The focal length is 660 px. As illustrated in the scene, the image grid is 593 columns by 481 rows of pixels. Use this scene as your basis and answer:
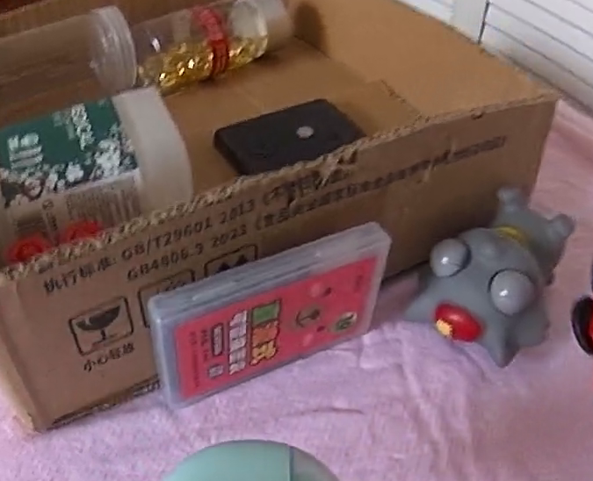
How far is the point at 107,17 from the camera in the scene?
357 millimetres

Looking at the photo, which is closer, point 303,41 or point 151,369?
point 151,369

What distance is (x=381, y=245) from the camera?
0.761 feet

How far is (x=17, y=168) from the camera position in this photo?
245 mm

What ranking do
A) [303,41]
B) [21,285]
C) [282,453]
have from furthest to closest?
[303,41] → [21,285] → [282,453]

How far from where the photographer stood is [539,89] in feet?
0.909

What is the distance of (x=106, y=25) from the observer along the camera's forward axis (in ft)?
1.167

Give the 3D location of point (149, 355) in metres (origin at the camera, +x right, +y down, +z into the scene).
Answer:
(-0.053, 0.041, 0.229)

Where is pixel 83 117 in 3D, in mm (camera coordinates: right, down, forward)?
(-90, -56, 271)

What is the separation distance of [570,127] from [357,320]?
0.774 ft

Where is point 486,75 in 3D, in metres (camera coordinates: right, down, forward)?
(0.092, -0.083, 0.306)

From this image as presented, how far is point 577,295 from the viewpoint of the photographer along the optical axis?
0.964 ft

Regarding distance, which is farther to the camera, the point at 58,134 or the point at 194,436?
the point at 58,134

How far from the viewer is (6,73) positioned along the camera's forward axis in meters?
0.333

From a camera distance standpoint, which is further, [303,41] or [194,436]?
[303,41]

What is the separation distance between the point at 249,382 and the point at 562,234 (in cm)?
14.7

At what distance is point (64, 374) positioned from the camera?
0.685 ft

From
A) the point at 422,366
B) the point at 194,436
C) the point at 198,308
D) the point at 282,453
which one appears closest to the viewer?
the point at 282,453

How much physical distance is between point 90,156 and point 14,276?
3.45 inches

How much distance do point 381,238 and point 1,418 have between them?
15.8 cm

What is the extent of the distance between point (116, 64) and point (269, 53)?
0.109m

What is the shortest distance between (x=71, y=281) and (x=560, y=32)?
0.607m

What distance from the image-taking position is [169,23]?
1.202 feet
